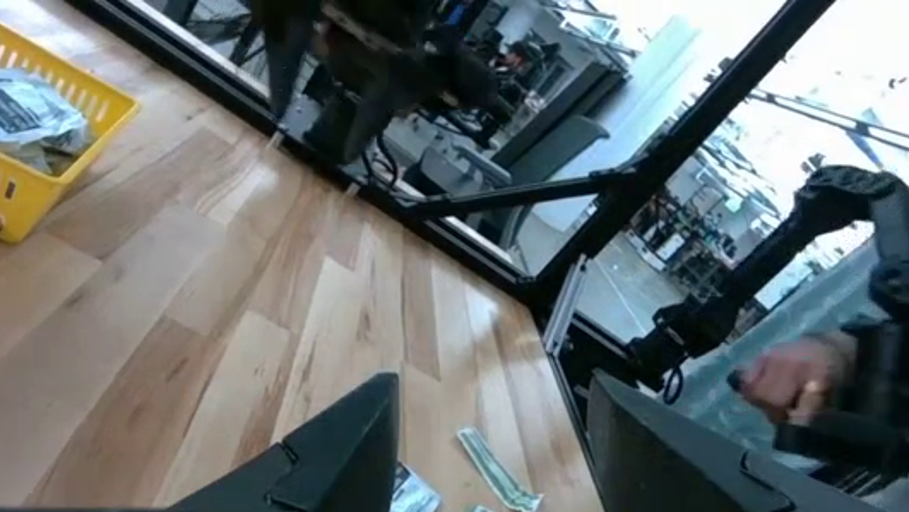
the green-and-white packet at (521, 499) offset from fingertips: 48 millimeters to the right / 233 millimeters down / 267 millimeters forward.
vertical aim offset for the yellow basket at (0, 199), gripper frame: 14 millimeters up.
the yellow basket lateral position vs fingertips: 244 millimeters to the left.
forward reach from the gripper tips to the yellow basket: 193 millimeters.
